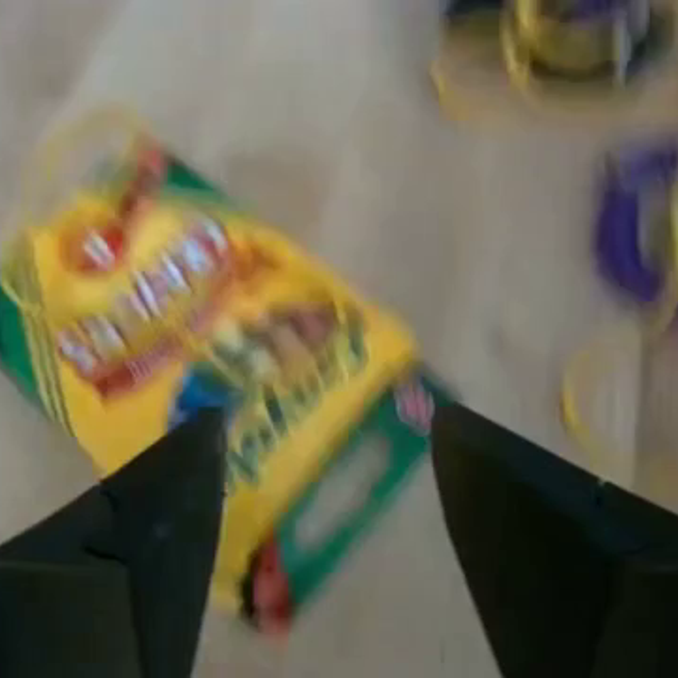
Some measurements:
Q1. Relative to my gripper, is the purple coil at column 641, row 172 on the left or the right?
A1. Right

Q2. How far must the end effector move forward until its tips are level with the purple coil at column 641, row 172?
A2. Approximately 7.5 centimeters

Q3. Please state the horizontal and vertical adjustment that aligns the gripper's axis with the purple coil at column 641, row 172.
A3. 8.6 centimeters to the right, 4.0 centimeters up

